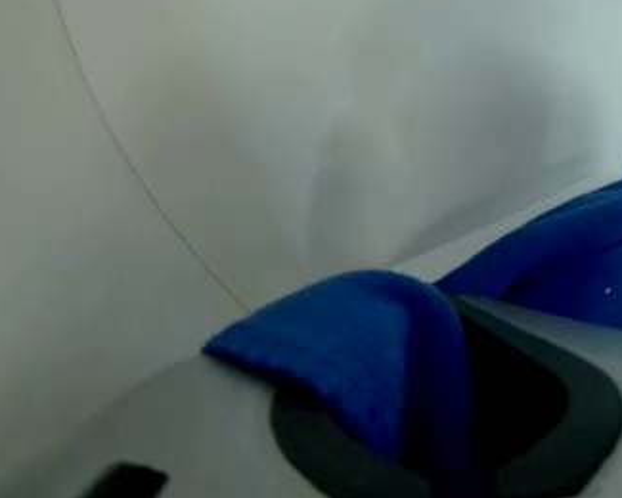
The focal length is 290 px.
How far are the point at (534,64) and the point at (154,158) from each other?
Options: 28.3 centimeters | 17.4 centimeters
17.4 centimeters
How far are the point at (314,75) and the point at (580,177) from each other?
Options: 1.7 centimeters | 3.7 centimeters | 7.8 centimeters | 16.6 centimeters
16.6 centimeters
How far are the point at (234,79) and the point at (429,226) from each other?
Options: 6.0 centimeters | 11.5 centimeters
11.5 centimeters
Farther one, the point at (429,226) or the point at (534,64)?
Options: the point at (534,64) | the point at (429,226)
the point at (429,226)
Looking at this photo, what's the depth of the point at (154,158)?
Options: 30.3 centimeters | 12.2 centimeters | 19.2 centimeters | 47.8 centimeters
12.2 centimeters
